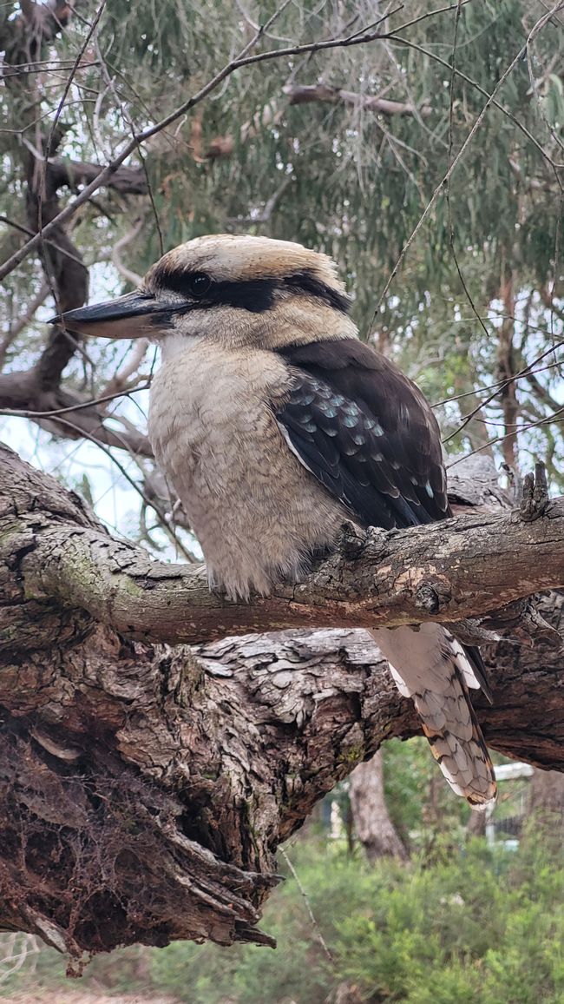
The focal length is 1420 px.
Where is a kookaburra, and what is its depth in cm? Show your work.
Position in the image: (293, 444)
Edge pixels: (180, 247), (494, 797)
Size in the image = √((494 - 180)² + (797 - 247)²) = 633 px
True size ≈ 36.0 cm
Distance = focal length × true size / size in the image = 1420 × 36.0 / 633 = 80.8 cm
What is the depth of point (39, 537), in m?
0.798
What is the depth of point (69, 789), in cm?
84.5
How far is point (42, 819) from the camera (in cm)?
84.7
